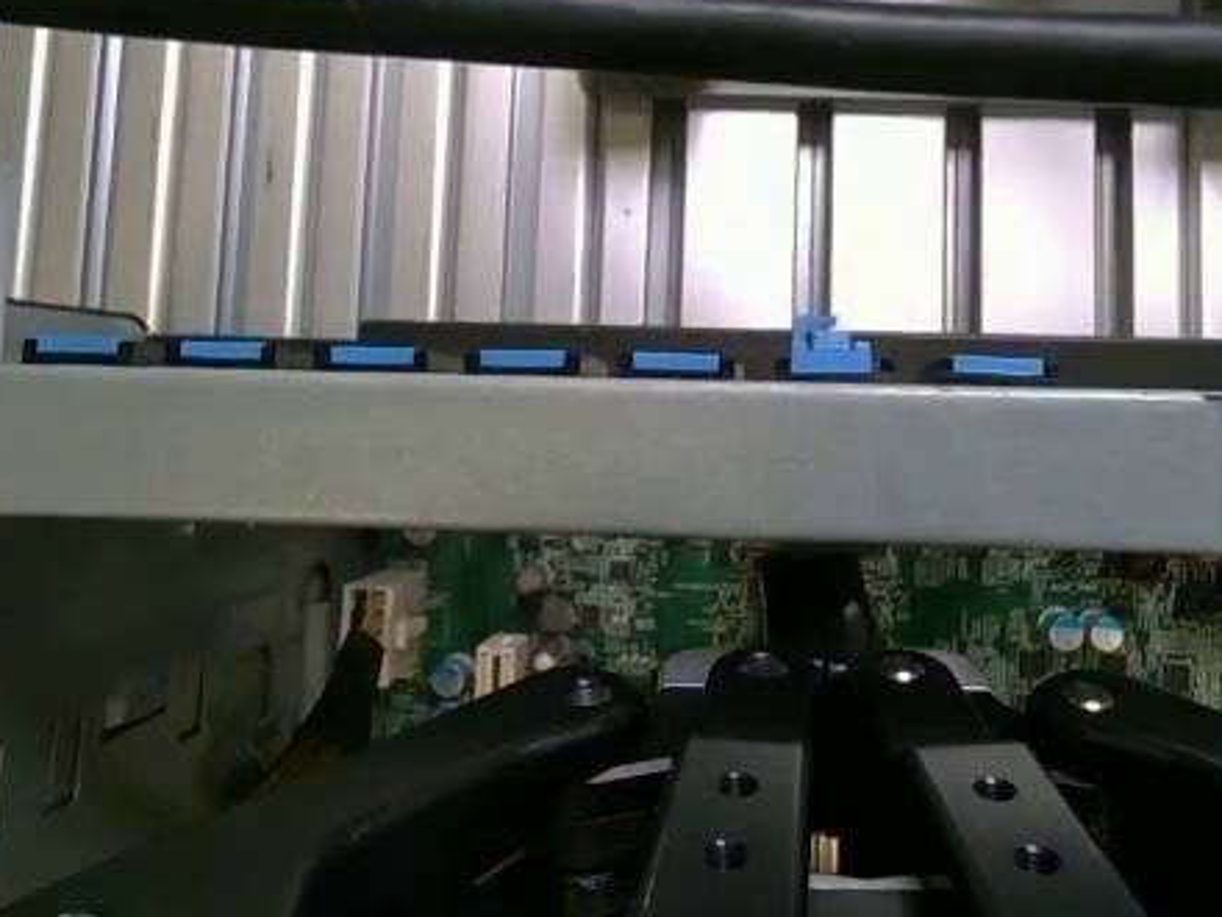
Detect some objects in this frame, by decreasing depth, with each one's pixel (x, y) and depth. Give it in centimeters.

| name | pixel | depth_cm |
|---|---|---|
| blue round object | [451, 679] | 25.9 |
| blue round object | [1062, 629] | 25.0 |
| blue plastic clip | [820, 348] | 14.9 |
| blue plastic clip | [193, 351] | 14.0 |
| blue plastic clip | [79, 345] | 13.9 |
| blue plastic clip | [962, 365] | 13.7 |
| blue plastic clip | [642, 362] | 13.7 |
| blue plastic clip | [342, 357] | 13.6 |
| blue plastic clip | [495, 359] | 13.4 |

